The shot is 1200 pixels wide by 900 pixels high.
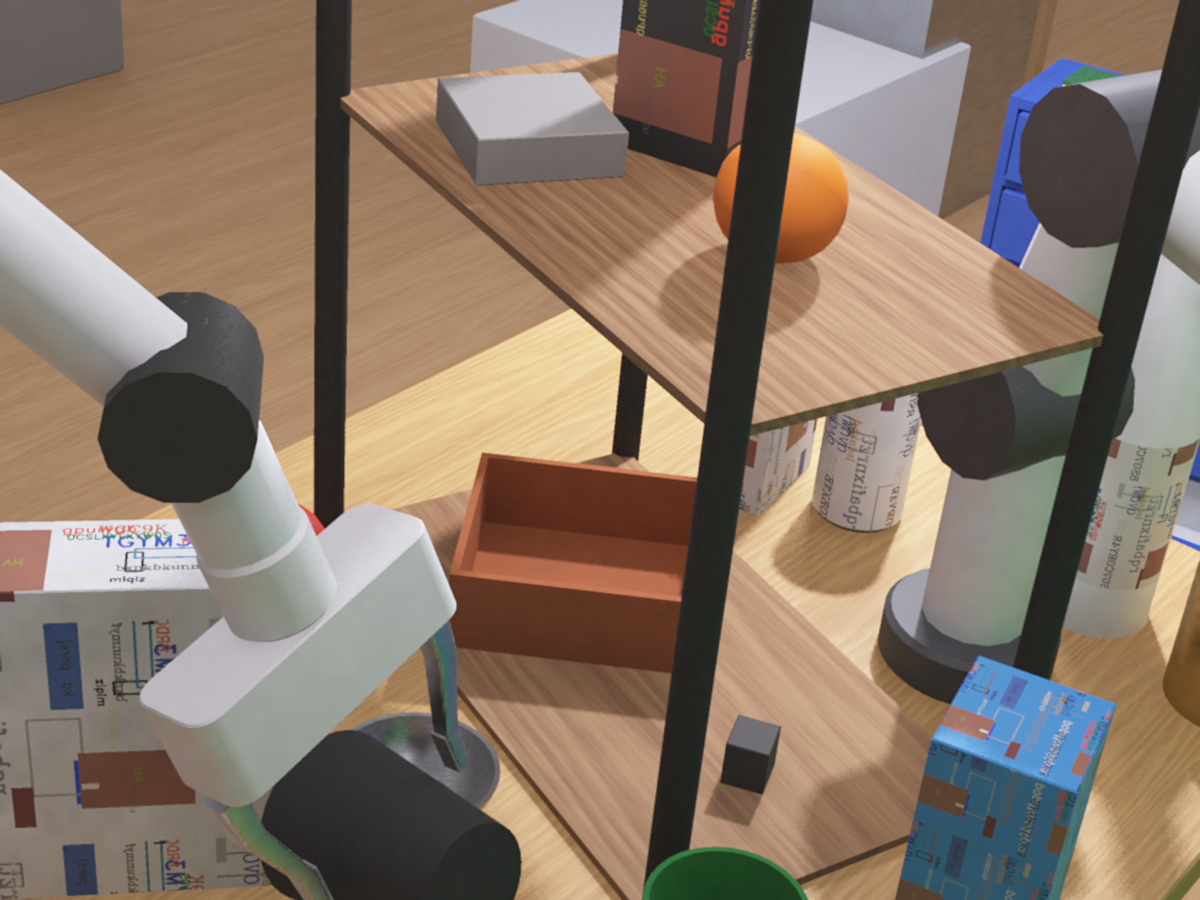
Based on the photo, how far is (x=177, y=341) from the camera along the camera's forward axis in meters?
0.73

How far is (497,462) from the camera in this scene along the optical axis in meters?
1.29

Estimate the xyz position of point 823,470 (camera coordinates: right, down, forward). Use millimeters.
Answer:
(158, 14, 1359)

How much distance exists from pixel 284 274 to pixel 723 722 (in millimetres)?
1901

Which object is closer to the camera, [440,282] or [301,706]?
[301,706]

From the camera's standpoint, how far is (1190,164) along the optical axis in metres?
0.99

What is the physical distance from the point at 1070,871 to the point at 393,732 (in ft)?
1.29

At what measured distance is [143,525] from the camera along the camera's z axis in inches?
37.69

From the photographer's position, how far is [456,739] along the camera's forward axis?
0.90 m

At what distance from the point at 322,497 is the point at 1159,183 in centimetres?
60.7

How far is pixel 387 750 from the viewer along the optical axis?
0.92 metres

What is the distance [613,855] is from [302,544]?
36.0 centimetres

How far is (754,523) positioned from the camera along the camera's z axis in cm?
136.5

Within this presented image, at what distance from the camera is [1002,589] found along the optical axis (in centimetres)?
118.3

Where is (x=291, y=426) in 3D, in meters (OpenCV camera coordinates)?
(-0.412, -0.031, 2.564)

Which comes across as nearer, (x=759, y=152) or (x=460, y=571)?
(x=759, y=152)

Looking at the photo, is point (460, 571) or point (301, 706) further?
point (460, 571)
